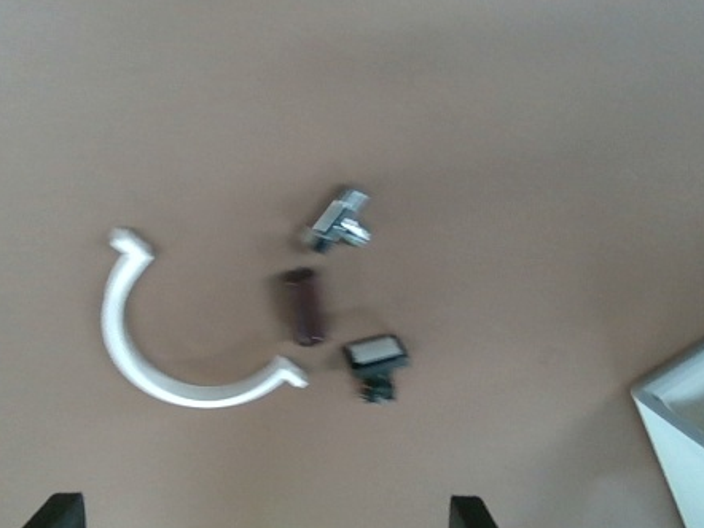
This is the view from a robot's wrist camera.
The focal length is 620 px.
(1) Taking the spot at pixel (316, 118) as the closer one, how much farther is the spot at pixel (441, 450)? (in mm) Digits only.
Solution: 147
(2) What depth does the camera see the spot at pixel (131, 369) at? (in mm) Digits only.
Solution: 489
(3) Compute the depth of the spot at pixel (132, 175) in camera coordinates. (in mm) Digits only.
Solution: 456
